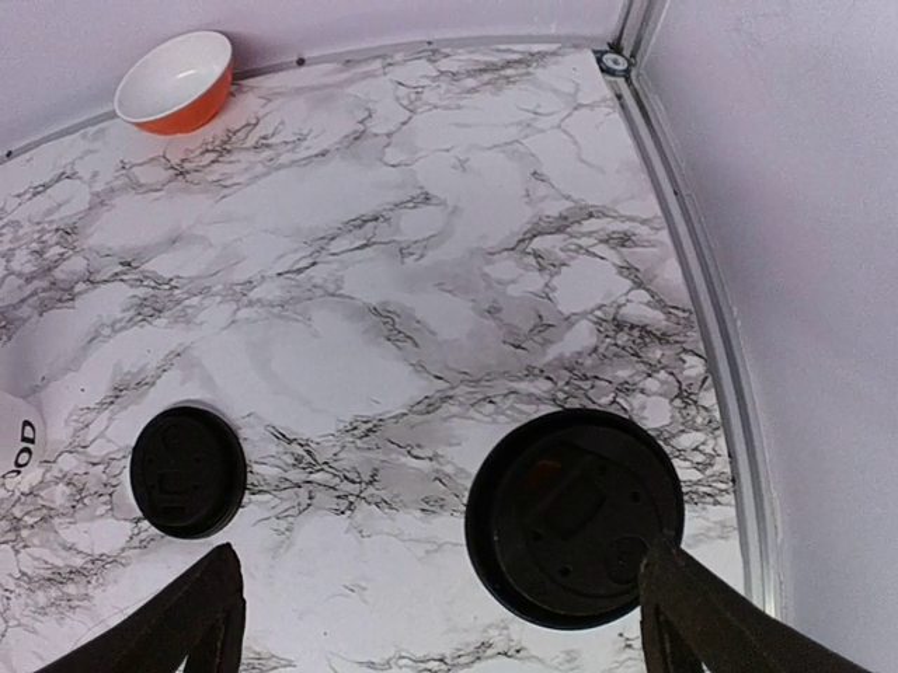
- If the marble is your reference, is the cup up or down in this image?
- Down
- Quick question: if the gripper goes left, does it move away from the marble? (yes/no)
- No
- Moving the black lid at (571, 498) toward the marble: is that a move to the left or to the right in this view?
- Left
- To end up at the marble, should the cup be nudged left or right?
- Right
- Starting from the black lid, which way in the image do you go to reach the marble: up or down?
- Up
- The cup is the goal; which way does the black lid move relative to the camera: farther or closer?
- Farther
